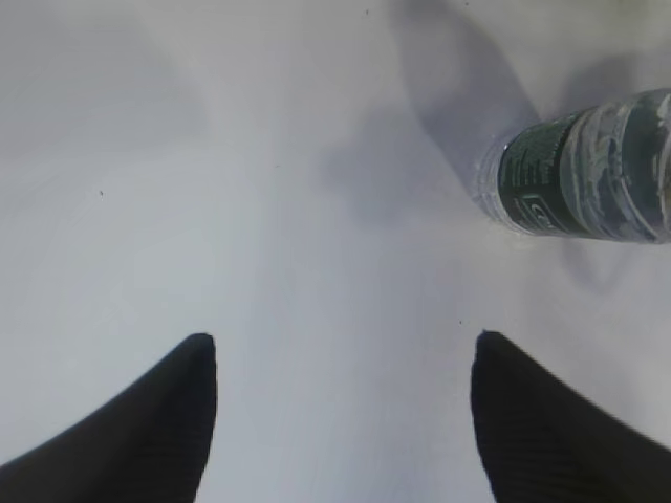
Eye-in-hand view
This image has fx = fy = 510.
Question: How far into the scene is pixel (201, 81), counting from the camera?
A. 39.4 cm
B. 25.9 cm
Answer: B

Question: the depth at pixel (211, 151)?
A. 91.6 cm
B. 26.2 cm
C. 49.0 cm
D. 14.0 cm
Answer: B

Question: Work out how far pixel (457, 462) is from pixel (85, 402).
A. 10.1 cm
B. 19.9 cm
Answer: B

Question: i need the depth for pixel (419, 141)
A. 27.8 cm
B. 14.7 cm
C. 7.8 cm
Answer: A

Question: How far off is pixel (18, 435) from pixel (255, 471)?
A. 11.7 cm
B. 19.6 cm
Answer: A

